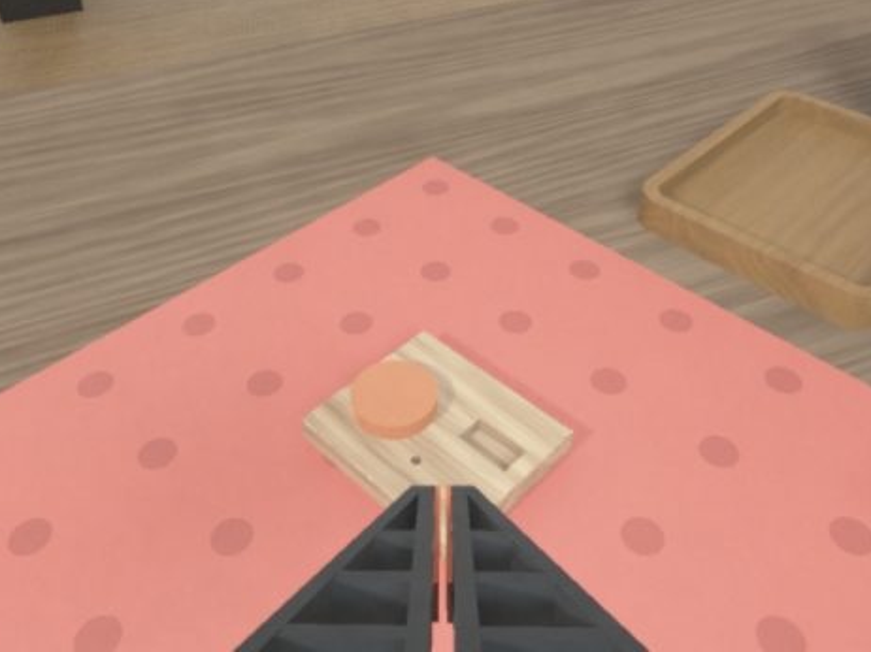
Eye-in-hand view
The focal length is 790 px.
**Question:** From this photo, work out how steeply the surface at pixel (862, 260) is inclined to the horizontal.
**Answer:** Roughly 0°

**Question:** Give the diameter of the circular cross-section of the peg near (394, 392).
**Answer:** Roughly 3.8 centimetres

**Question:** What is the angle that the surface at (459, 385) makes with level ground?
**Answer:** Roughly 0°

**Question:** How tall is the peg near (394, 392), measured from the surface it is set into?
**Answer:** Roughly 0.9 centimetres

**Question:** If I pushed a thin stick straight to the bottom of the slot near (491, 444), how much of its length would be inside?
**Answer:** Roughly 0.7 centimetres

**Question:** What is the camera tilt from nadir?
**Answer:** Roughly 46°

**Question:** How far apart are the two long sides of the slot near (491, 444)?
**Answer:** Roughly 1.4 centimetres

